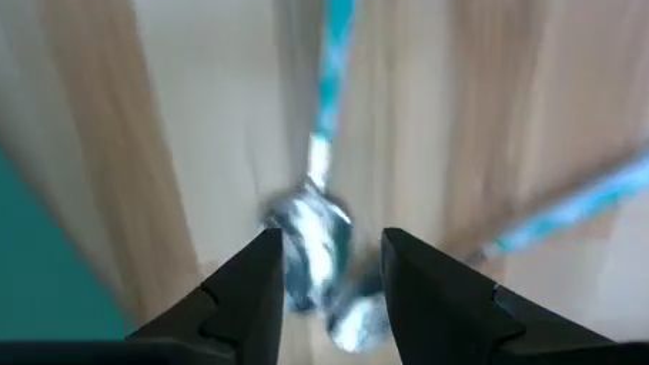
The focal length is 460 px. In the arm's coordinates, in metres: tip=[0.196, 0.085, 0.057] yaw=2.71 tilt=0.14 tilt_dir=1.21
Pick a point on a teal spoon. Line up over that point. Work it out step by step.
Teal spoon: pixel (323, 196)
Going straight down, the gripper lands at: (318, 139)
Error right in the image ≈ 0.002 m
Error up in the image ≈ -0.024 m
Image right, in the arm's axes = (cos(yaw), sin(yaw)) = (cos(2.71), sin(2.71)) = (-0.908, 0.418)
Image up, in the arm's axes = (-sin(yaw), cos(yaw)) = (-0.418, -0.908)
Move = error right * image right + error up * image up = 0.002 * (-0.908, 0.418) + (-0.024) * (-0.418, -0.908) = (0.008, 0.023) m
Goal = tip + move = (0.196, 0.085) + (0.008, 0.023) = (0.204, 0.108) m
Length of the move = sqrt(0.008^2 + 0.023^2) = 0.024 m
Lined up before moving (within 0.02 m)? 0.024 >= 0.02, so no
